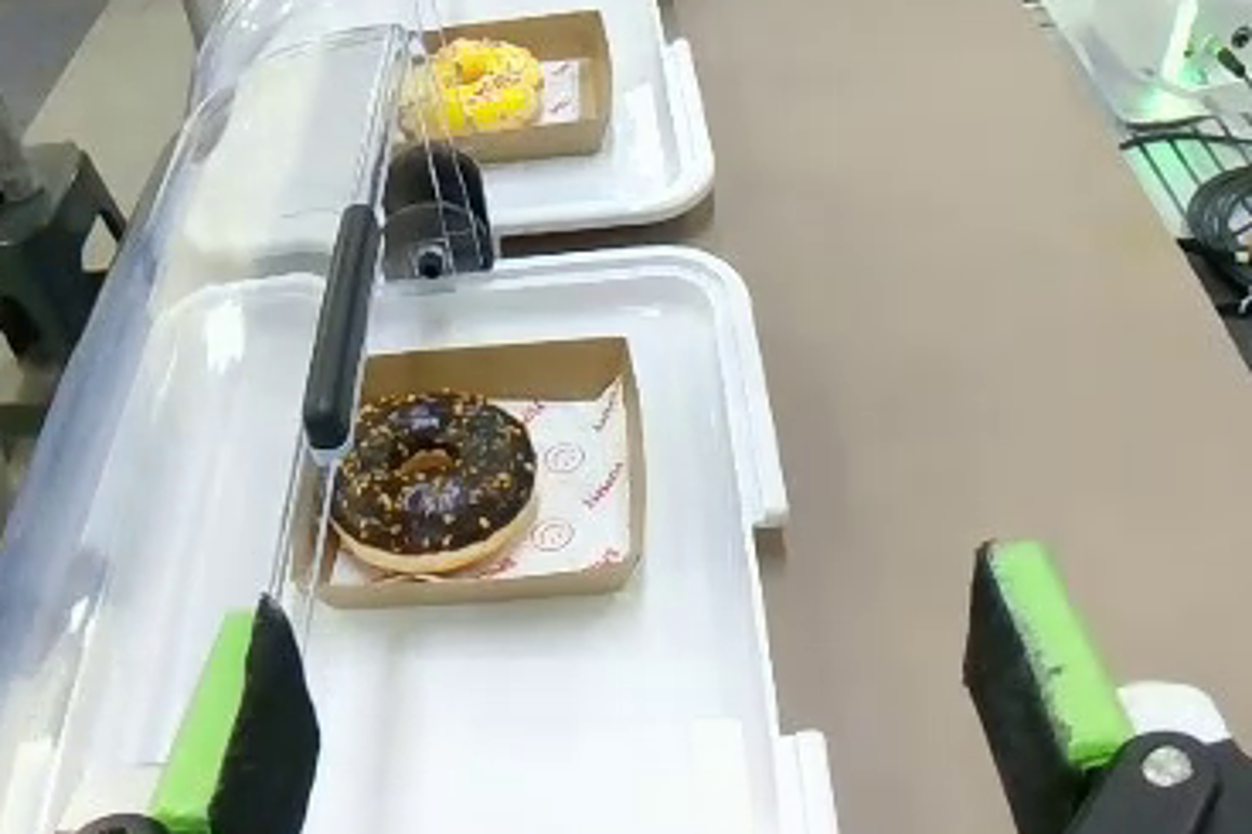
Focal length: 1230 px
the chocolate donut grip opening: 3.3 inches
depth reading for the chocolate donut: 20.4 inches
